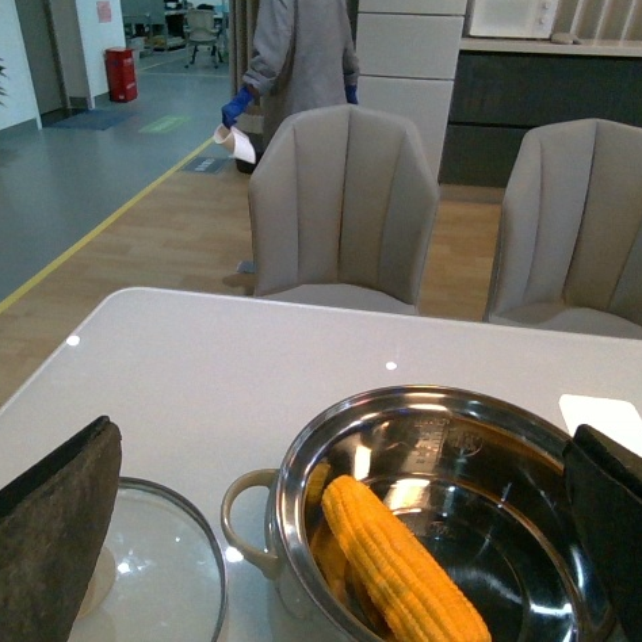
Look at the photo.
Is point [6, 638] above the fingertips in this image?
No.
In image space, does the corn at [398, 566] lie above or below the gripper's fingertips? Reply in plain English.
The corn at [398, 566] appears below the gripper's fingertips in the image.
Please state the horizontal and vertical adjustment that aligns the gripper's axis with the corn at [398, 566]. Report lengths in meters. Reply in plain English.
Aligning the claw with the corn at [398, 566] in the gripper's frame takes 0.059m right and 0.228m down.
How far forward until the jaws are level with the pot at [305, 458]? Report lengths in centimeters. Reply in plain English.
In the pointing direction, the distance still to close between the jaws and the pot at [305, 458] is 21.1cm.
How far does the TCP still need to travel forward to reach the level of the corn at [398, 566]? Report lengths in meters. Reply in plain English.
To be level with the corn at [398, 566], the gripper must still advance 0.136m.
